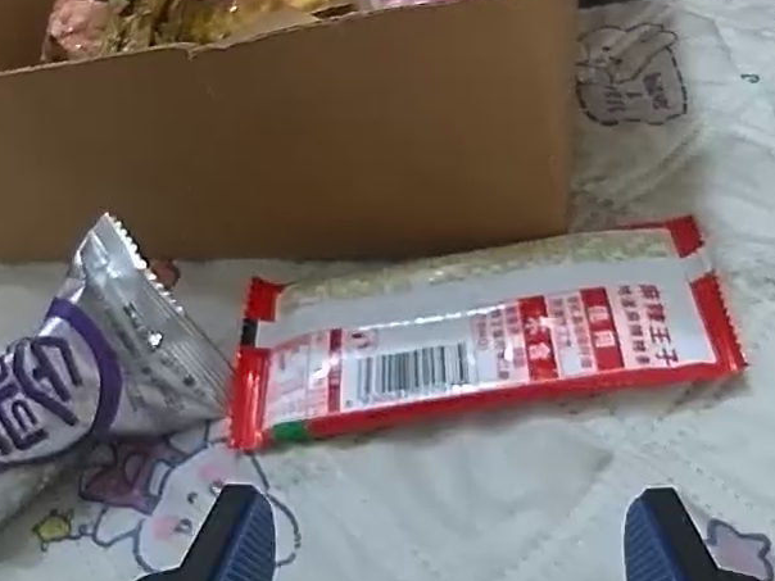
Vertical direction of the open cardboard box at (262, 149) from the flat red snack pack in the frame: up
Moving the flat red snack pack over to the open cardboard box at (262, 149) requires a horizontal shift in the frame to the left.
